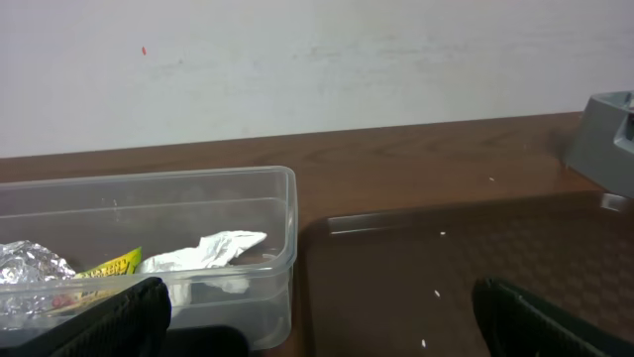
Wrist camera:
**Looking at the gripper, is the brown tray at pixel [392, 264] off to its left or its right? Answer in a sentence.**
Relative to my fingers, the brown tray is on my right.

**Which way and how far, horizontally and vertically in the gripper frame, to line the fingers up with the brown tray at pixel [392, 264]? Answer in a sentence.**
To center the brown tray at pixel [392, 264] on the tool axis, the gripper moves 7.4 cm right and 14.7 cm down.

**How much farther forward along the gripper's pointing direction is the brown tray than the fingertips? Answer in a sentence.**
Moving straight along its axis, the tool tip reaches the level of the brown tray after 18.2 cm.

